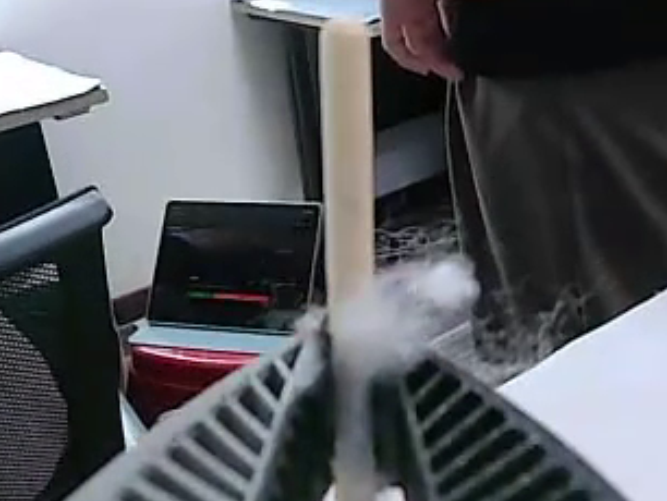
- Along the optical axis, what's the offset from the spot at pixel (49, 343) to the spot at pixel (624, 59)?
- 11.7 centimetres
- Depth to the spot at pixel (480, 489), please.
- 10.1 centimetres
- As seen in the photo, which lies farther from the camera: the spot at pixel (203, 288) or the spot at pixel (310, 75)?
- the spot at pixel (310, 75)
- Distance between the spot at pixel (310, 75) and the spot at pixel (624, 59) please
- 148.0 centimetres
- What is the distance between the camera and the spot at pixel (136, 284)?
- 229.2 centimetres
- What distance separates the spot at pixel (506, 14) from the camera?
- 84.1 centimetres
